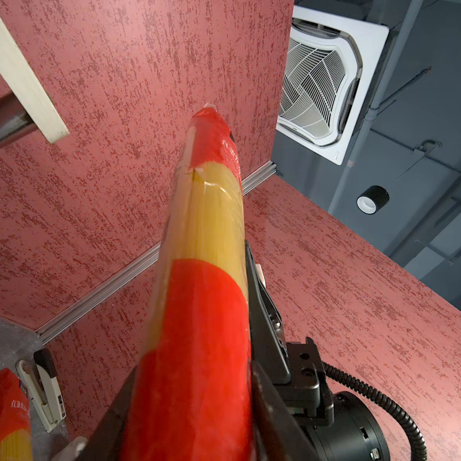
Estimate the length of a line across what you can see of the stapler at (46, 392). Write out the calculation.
Physical span ≈ 13.0 cm
Edges: (34, 364), (60, 422)
Span in pixels = √((60 − 34)² + (422 − 364)²) = 64 px
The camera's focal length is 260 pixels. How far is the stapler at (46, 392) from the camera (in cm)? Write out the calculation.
Depth = focal length × physical span ÷ span in pixels = 260 × 13.0 ÷ 64 = 52.8 cm
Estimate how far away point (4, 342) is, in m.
0.577
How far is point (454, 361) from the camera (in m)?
0.612
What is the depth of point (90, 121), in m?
0.488
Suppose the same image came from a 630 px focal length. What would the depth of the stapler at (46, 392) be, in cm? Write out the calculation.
Depth = focal length × physical span ÷ span in pixels = 630 × 13.0 ÷ 64 = 128.0 cm
